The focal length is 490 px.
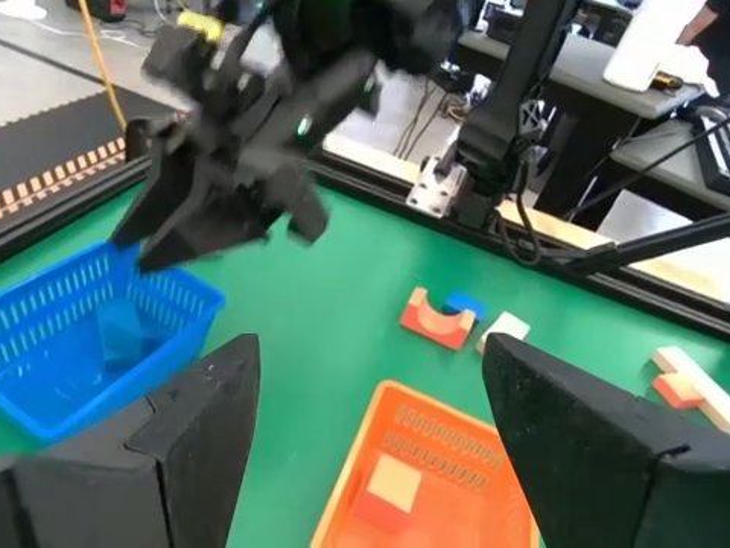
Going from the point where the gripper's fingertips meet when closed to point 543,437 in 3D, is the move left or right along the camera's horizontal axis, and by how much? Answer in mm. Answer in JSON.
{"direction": "right", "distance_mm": 29}

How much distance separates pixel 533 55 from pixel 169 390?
1.731ft

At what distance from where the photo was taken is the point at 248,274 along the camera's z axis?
471 millimetres

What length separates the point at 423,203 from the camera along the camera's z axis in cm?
63.9

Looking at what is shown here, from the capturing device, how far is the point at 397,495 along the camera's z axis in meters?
0.298

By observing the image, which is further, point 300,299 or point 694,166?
point 694,166

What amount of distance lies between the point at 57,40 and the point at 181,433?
3.989 metres

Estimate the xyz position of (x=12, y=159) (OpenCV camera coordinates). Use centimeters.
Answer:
(-148.9, -48.7, 196.0)

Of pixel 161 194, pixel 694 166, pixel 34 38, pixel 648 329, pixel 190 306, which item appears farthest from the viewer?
pixel 34 38

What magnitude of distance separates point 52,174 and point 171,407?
7.559 ft

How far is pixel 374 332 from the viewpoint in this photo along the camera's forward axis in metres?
0.454

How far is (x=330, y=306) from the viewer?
18.34 inches

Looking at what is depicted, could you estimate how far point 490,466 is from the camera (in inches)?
13.19

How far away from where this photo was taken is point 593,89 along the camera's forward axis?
87.8 cm

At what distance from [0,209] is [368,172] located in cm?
168.3

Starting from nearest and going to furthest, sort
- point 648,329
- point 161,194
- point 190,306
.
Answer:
1. point 161,194
2. point 190,306
3. point 648,329

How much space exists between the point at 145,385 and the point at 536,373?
0.289 metres

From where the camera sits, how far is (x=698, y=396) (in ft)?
1.575

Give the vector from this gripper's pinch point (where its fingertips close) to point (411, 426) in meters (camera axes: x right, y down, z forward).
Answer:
(0.030, 0.085, 0.231)

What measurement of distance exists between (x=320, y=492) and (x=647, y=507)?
0.943 feet

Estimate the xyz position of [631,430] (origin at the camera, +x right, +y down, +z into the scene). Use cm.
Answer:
(3.5, 2.0, 6.7)

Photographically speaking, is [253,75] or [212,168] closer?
[212,168]

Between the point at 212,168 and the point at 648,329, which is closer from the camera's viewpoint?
the point at 212,168

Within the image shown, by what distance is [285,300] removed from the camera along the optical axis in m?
0.455

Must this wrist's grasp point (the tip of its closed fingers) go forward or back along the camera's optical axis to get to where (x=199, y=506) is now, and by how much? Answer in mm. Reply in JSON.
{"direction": "back", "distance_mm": 41}

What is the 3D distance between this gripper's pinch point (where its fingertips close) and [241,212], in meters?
0.189

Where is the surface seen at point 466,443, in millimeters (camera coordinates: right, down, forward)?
(67, 113, 334)
